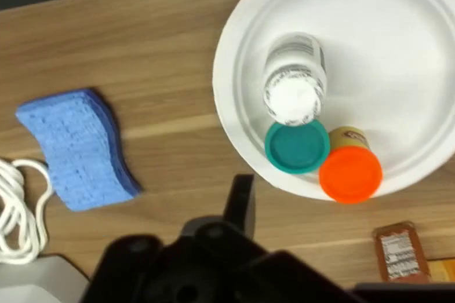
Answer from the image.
Query: Let's figure out how wide the blue sponge is. [centimetres] Round it.
Result: ~7 centimeters.
Query: For this image, determine the depth of the blue sponge. [centimetres] Round it.
Result: ~36 centimeters.
Query: Next: overall length of the blue sponge. [centimetres] Round it.
Result: ~11 centimeters.
Query: Can you tell how far the cap at pixel (x=297, y=143) is from the camera (centimetres)? Round it.
Result: ~33 centimeters.
